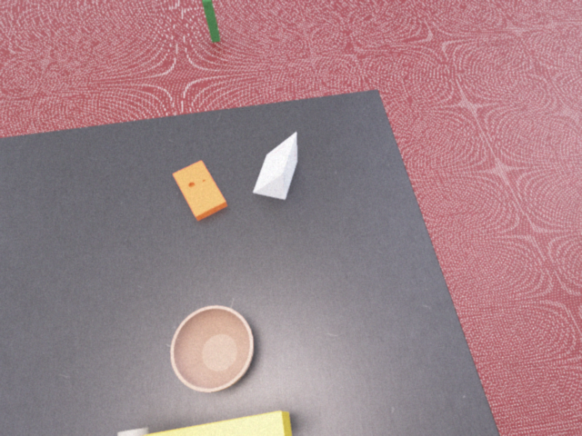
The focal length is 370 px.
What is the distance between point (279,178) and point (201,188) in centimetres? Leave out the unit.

13

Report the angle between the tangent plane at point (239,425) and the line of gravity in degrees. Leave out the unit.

90

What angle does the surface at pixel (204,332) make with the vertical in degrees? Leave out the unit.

47

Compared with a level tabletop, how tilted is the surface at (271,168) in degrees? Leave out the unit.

54

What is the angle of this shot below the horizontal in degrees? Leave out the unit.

62

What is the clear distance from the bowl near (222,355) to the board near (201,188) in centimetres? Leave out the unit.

15

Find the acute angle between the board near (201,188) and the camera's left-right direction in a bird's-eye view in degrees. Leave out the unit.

59

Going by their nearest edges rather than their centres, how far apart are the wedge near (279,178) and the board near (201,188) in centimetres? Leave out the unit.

5

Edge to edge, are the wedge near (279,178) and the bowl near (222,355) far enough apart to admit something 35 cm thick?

no

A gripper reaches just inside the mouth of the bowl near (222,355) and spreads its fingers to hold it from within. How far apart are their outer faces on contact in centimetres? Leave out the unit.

9

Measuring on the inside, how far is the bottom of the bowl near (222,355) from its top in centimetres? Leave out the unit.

4

